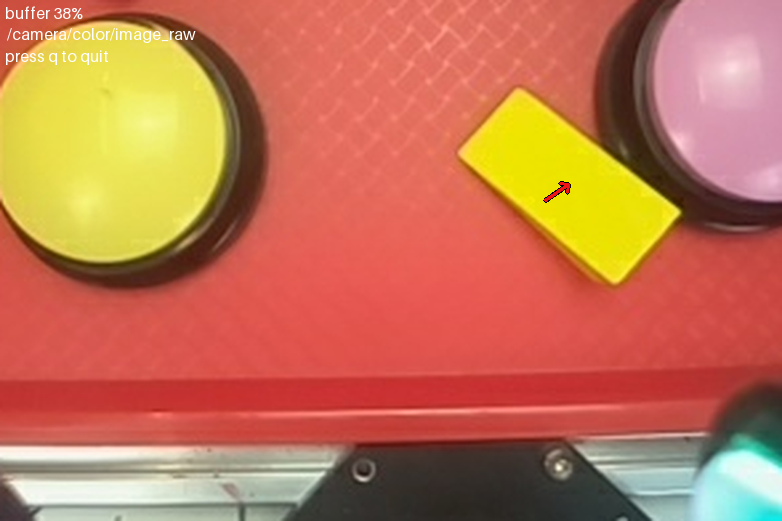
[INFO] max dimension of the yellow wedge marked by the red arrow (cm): 6.5
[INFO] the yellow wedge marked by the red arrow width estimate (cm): 3.1
